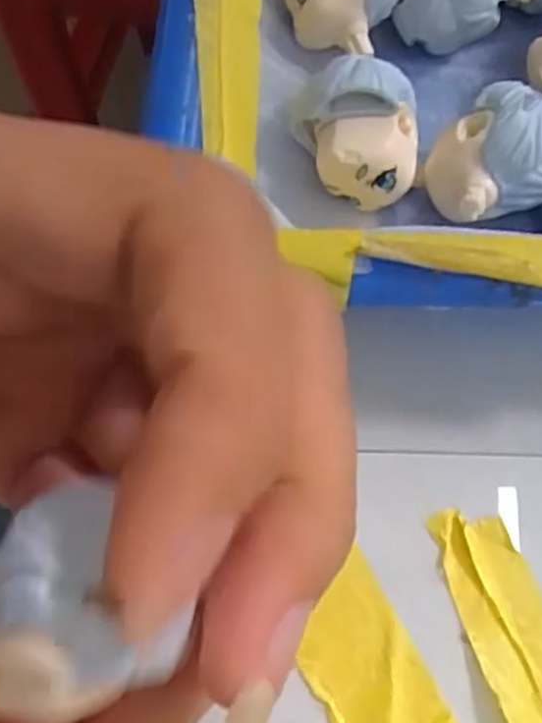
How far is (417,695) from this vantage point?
13.0cm

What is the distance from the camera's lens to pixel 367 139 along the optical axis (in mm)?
138

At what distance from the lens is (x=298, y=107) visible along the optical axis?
14.2cm

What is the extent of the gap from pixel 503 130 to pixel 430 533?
0.08 meters

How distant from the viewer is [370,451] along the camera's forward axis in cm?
14.4

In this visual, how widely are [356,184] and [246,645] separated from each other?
9.2cm

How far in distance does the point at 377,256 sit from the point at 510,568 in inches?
2.50

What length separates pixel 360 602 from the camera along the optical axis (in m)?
0.13

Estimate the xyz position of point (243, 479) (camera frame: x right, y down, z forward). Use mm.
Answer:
(-2, 12, 74)

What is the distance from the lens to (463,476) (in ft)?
0.47

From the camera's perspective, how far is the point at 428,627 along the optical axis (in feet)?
0.44

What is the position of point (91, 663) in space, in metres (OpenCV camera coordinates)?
(-0.018, 0.030, 0.077)

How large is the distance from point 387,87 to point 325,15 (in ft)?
0.08

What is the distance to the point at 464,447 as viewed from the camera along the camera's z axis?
0.14 m

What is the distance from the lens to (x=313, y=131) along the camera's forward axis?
145 mm

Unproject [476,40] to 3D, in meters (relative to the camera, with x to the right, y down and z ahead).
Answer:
(0.045, -0.070, 0.159)
